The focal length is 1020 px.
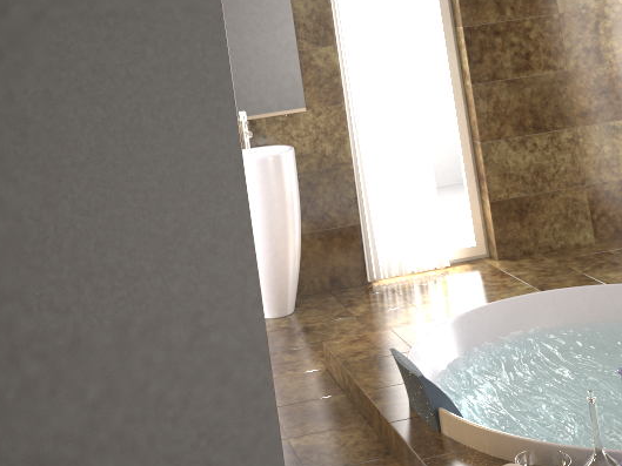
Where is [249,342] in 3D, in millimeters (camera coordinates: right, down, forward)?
(-132, 221, 2295)

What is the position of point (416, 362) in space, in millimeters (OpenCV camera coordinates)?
(427, 503, 4582)

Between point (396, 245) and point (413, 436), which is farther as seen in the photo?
point (396, 245)

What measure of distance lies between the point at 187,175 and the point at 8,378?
54 cm

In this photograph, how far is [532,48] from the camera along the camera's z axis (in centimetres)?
641

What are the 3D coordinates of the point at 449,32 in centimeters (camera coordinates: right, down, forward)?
(88, -123, 638)

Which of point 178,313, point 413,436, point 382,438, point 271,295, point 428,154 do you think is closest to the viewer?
point 178,313

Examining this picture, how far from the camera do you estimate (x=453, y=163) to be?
9.18m

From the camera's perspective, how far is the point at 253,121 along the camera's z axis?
6.09 metres

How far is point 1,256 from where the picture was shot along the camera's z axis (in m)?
2.14

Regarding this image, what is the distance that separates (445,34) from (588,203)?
136 cm

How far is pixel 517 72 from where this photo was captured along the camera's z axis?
21.1 ft

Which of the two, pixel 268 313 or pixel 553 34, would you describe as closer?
pixel 268 313

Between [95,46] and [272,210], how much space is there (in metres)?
3.67

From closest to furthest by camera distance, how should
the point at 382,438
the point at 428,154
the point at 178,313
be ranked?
1. the point at 178,313
2. the point at 382,438
3. the point at 428,154

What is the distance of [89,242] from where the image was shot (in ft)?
7.14

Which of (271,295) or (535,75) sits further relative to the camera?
(535,75)

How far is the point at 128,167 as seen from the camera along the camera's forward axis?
2.16 meters

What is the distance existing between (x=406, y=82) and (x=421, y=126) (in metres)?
0.27

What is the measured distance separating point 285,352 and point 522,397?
56.0 inches

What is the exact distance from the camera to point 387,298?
241 inches

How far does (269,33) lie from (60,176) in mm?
4018

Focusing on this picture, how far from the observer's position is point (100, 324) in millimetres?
2212
